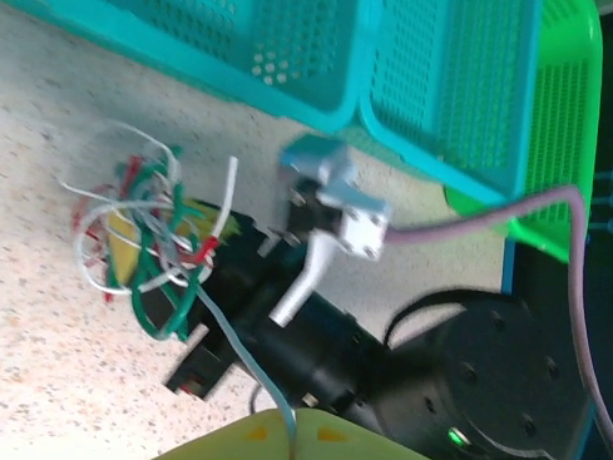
The range from the camera to the spot at pixel (532, 177) is 0.75 m.
The spot at pixel (537, 88) has a depth from the camera of 0.78 m.
Of the spot at pixel (502, 103) and the spot at pixel (59, 336), the one in front from the camera's view is the spot at pixel (59, 336).
The spot at pixel (23, 380) sits 0.29 m from the camera.
The estimated depth of the spot at pixel (288, 158) from the camera is 0.21 m.
